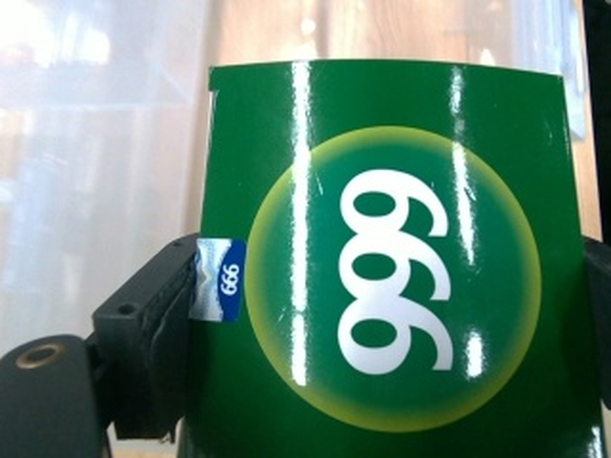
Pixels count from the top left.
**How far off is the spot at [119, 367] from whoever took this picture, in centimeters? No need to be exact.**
7

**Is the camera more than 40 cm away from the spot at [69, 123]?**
no

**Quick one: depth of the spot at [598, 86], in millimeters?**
251

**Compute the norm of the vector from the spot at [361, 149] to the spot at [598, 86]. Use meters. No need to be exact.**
0.26

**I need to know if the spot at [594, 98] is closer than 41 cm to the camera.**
yes

